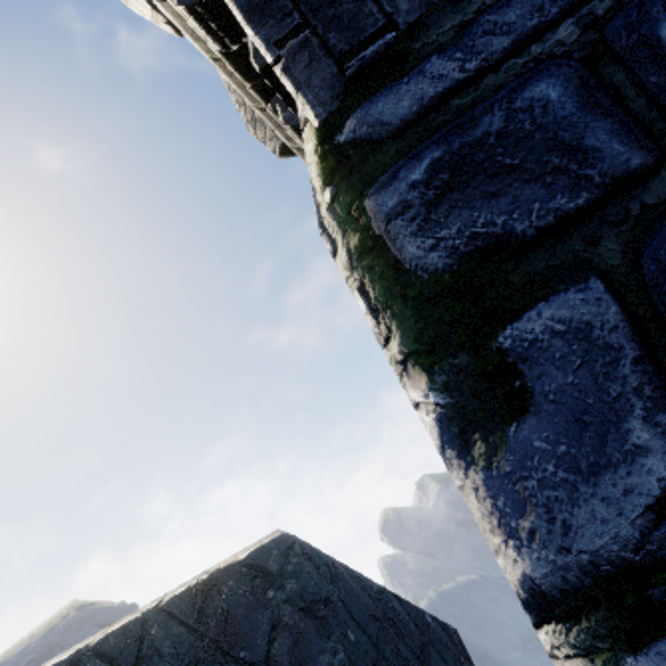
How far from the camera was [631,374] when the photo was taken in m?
1.24

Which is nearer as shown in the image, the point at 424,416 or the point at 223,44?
the point at 424,416

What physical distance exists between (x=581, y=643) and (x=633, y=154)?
3.21 feet

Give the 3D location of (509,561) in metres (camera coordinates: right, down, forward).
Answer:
(0.36, 0.47, 1.32)

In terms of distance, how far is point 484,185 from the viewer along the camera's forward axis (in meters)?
1.46

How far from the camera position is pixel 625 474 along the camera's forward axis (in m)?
1.20

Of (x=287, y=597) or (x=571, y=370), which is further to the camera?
(x=287, y=597)

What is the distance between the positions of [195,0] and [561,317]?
89.9 inches

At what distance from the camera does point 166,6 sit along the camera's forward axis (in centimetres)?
345

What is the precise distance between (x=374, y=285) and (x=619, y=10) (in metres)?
0.81

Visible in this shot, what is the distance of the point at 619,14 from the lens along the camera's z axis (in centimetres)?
143

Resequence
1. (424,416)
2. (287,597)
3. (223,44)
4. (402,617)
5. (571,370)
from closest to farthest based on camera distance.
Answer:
1. (571,370)
2. (424,416)
3. (287,597)
4. (402,617)
5. (223,44)

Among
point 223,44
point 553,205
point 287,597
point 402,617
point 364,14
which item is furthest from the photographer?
point 223,44

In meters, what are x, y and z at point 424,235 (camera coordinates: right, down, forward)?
(0.21, -0.23, 1.49)

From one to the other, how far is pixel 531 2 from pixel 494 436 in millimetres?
1020

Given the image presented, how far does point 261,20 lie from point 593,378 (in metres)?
1.33

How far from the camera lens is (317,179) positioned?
67.8 inches

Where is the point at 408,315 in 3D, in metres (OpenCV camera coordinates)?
(0.17, -0.04, 1.48)

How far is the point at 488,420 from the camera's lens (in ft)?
4.40

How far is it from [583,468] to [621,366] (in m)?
0.21

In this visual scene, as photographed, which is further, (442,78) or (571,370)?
(442,78)

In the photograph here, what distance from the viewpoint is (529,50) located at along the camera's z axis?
1.49 metres

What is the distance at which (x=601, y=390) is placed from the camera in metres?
1.26
